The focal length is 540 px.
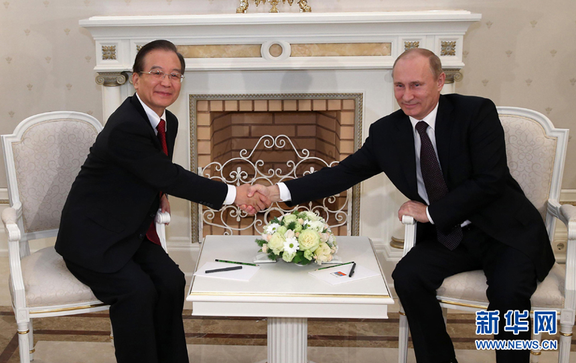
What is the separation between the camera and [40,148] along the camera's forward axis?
101 inches

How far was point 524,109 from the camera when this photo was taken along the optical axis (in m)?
2.54

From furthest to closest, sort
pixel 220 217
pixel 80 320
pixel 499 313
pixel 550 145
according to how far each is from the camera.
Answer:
pixel 220 217
pixel 80 320
pixel 550 145
pixel 499 313

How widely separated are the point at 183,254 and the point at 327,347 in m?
1.25

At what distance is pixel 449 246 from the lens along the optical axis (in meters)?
2.32

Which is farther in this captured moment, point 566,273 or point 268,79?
point 268,79

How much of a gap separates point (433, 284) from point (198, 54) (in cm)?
193

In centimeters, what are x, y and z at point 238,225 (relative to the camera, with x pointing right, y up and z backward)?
(-35, -31, -376)

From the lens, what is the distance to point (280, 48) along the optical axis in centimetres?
320

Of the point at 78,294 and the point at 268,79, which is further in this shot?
the point at 268,79

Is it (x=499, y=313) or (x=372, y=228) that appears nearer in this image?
(x=499, y=313)

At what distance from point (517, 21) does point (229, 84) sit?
193cm

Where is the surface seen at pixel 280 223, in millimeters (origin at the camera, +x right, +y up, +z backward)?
(-29, -176, -2260)

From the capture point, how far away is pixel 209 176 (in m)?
3.51

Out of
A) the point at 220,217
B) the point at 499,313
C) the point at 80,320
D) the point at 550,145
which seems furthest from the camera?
the point at 220,217

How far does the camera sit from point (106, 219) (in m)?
2.18

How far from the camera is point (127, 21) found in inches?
122

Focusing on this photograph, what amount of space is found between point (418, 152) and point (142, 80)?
4.05 ft

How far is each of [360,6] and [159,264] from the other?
7.06 feet

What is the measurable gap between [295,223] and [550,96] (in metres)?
2.41

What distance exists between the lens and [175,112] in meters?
3.40

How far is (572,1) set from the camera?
139 inches

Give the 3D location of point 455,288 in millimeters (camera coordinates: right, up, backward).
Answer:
(674, -428, -2172)
